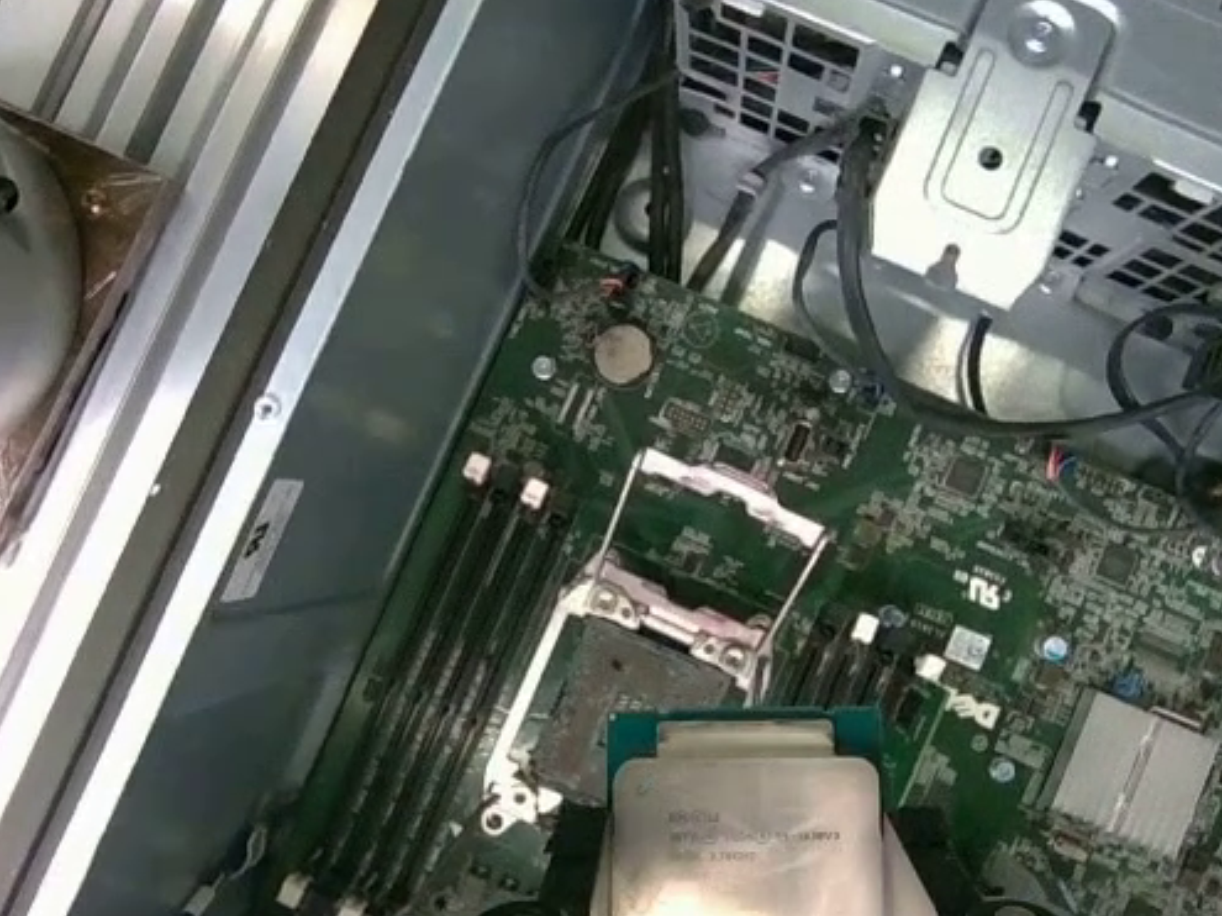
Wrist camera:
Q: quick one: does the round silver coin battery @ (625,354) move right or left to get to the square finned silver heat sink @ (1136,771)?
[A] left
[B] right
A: B
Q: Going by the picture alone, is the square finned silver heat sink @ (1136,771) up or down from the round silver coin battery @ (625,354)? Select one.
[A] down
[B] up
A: A
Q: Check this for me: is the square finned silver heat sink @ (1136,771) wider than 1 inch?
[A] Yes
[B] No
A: A
